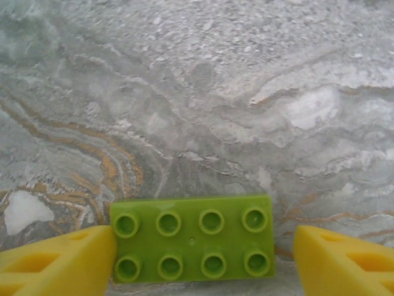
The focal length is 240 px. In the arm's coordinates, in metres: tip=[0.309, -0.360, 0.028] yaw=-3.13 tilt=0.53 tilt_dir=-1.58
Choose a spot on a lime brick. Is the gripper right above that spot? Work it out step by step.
Lime brick: pixel (192, 237)
Going straight down, the gripper lands at: (203, 239)
Offset right in the image ~ -0.004 m
Offset up in the image ~ 0.000 m
Image right, in the arm's axes = (cos(yaw), sin(yaw)) = (cos(-3.13), sin(-3.13)) = (-1.000, -0.012)
Image up, in the arm's axes = (-sin(yaw), cos(yaw)) = (0.012, -1.000)
Move = offset right * image right + offset up * image up = -0.004 * (-1.000, -0.012) + 0.000 * (0.012, -1.000) = (0.004, 0.000) m
Goal = tip + move = (0.309, -0.360) + (0.004, 0.000) = (0.313, -0.360) m
Length of the move = sqrt(0.004**2 + 0.000**2) = 0.004 m
Lined up (within 0.02 m)? 0.004 < 0.02, so yes
